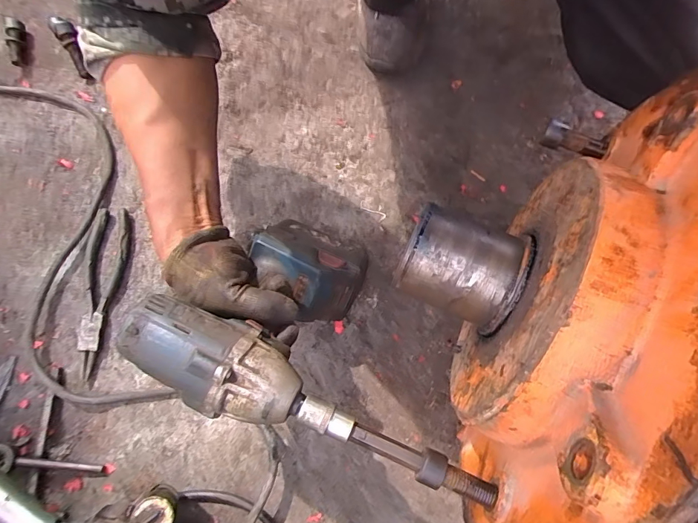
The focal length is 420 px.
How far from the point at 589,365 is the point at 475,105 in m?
0.46

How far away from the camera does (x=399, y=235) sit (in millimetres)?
536

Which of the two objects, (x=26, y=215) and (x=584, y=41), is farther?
(x=26, y=215)

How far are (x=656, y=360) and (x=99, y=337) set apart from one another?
533mm

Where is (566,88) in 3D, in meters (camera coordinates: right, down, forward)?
(0.309, -0.247, 0.591)

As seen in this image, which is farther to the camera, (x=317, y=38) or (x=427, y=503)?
(x=317, y=38)

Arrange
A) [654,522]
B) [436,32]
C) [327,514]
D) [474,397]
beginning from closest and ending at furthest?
[654,522] < [474,397] < [327,514] < [436,32]

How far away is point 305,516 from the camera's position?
45.1 centimetres

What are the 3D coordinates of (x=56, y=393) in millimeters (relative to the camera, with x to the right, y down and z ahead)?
(-335, 151, 477)

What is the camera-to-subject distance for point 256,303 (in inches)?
13.02

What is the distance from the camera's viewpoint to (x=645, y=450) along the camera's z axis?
0.18m

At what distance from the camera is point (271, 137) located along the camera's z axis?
0.57 meters

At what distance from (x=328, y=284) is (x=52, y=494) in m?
0.39

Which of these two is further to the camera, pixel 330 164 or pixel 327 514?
pixel 330 164

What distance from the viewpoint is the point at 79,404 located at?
47.8 centimetres

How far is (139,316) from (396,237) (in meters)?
0.33

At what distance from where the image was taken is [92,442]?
0.48 meters

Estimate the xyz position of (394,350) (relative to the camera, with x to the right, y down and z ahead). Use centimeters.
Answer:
(5.5, 10.7, 50.2)

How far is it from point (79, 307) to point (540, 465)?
1.709ft

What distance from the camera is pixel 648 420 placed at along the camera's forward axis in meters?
0.18

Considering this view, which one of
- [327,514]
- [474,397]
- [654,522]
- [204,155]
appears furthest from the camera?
[327,514]

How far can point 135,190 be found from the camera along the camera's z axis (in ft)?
1.78

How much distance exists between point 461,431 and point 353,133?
394 mm
